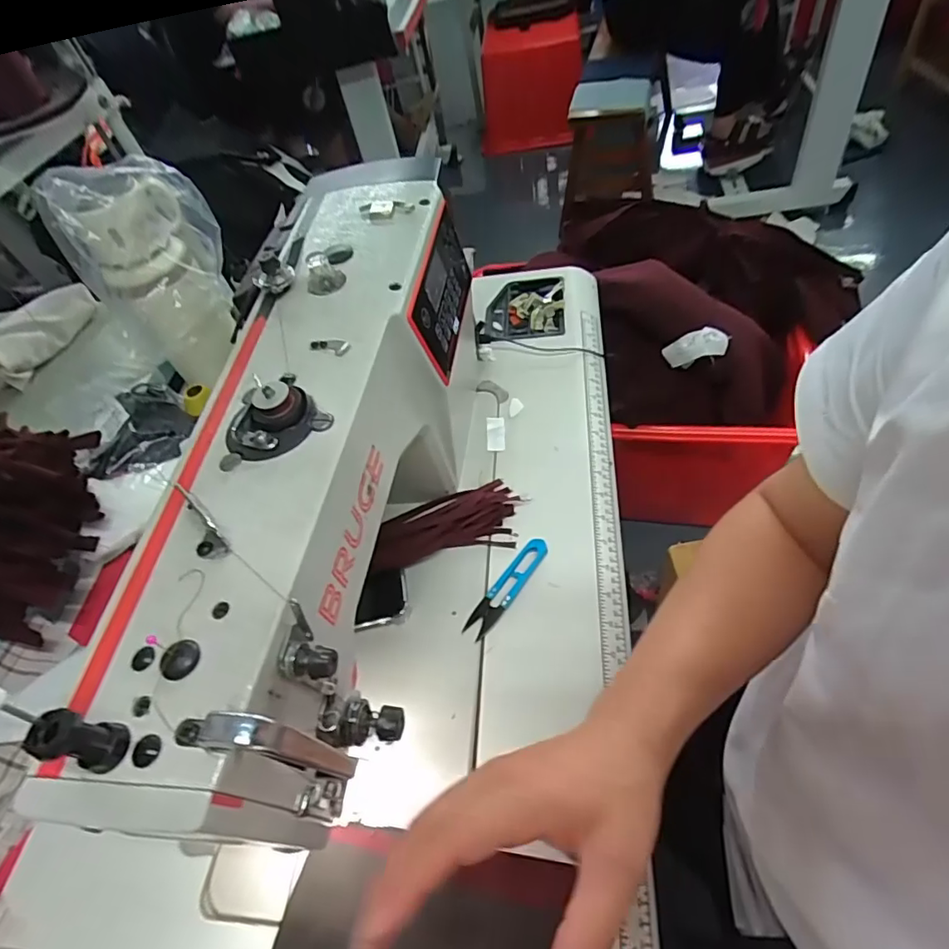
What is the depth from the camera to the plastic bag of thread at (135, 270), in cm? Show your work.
Edge pixels: (36, 179), (224, 367)
True size parallel to the image plane ≈ 25.6 cm
Apparent size = √((224 − 36)² + (367 − 179)²) = 266 px
Focal length ≈ 550 px
Depth = focal length × true size ÷ apparent size = 550 × 25.6 ÷ 266 = 52.9 cm
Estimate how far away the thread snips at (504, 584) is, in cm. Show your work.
Edge pixels: (540, 538), (465, 632)
True size parallel to the image plane ≈ 10.2 cm
Apparent size = √((540 − 465)² + (632 − 538)²) = 120 px
Depth = focal length × true size ÷ apparent size = 550 × 10.2 ÷ 120 = 46.8 cm
